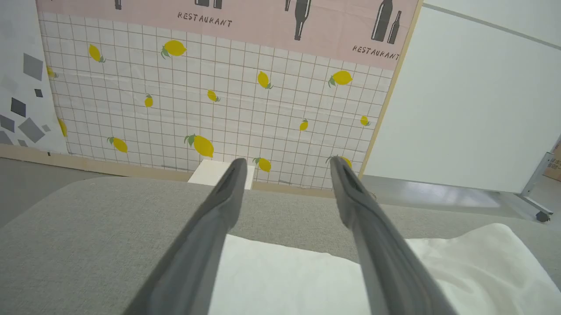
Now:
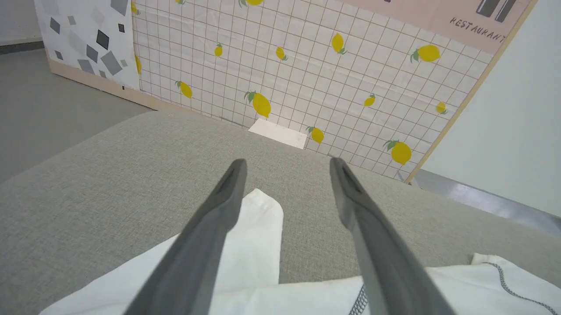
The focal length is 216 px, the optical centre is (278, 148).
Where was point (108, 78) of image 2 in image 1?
[30, 146]
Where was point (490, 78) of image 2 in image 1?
[399, 88]
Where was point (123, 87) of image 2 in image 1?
[49, 153]
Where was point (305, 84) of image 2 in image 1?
[242, 120]
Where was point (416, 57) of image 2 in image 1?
[333, 83]
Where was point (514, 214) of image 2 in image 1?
[456, 196]
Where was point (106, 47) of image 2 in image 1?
[23, 114]
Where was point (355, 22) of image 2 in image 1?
[274, 60]
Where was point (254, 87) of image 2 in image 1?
[193, 130]
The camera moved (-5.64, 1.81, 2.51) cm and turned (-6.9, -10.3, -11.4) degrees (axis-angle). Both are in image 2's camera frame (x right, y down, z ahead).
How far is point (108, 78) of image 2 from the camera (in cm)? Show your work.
In image 1: (30, 146)
Lens distortion: too large to triangulate
Depth by eye ~ 101.3 cm
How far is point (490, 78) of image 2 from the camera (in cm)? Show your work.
In image 1: (399, 88)
Lens distortion: too large to triangulate
Depth by eye ~ 81.5 cm
